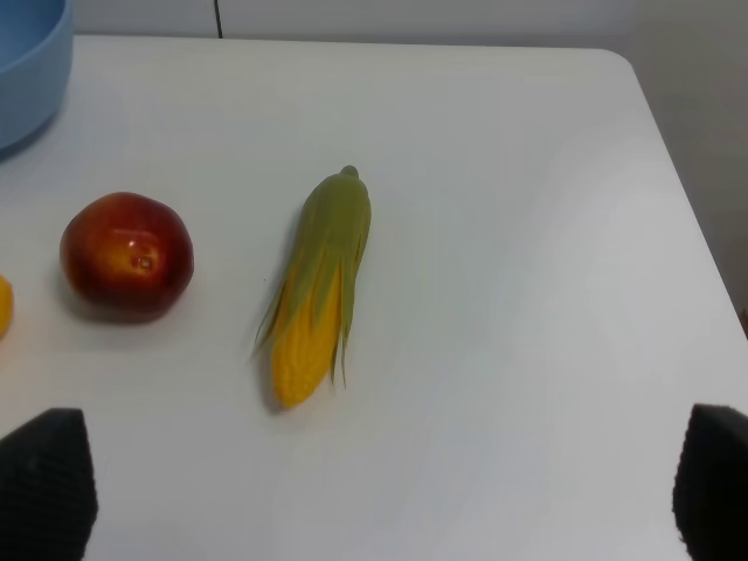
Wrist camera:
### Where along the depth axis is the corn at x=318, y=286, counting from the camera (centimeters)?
Approximately 44.2 centimeters.

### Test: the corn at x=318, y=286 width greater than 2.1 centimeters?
Yes.

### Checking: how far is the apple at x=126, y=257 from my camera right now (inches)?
Approximately 16.4 inches.

